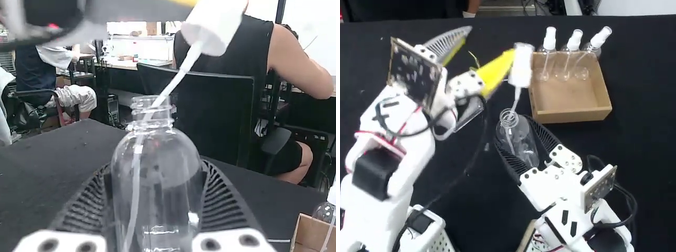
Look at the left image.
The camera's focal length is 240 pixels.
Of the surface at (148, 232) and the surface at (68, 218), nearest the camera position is the surface at (68, 218).
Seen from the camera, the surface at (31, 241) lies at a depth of 8.5 centimeters.
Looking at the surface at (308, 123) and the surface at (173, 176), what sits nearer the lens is the surface at (173, 176).
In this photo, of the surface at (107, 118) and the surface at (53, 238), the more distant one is the surface at (107, 118).
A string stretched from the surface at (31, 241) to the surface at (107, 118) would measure 222.9 centimeters.
